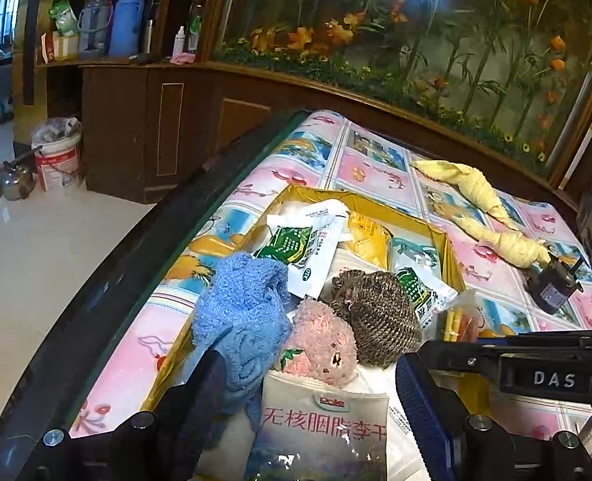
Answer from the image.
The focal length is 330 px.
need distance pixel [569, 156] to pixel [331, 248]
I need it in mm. Approximately 1685 mm
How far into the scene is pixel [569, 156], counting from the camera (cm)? Approximately 117.1 cm
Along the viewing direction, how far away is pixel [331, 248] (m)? Approximately 0.250 m
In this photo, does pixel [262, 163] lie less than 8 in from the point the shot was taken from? No
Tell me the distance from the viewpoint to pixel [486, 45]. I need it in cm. Approximately 108.7 cm
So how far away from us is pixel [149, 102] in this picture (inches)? Approximately 50.4 in
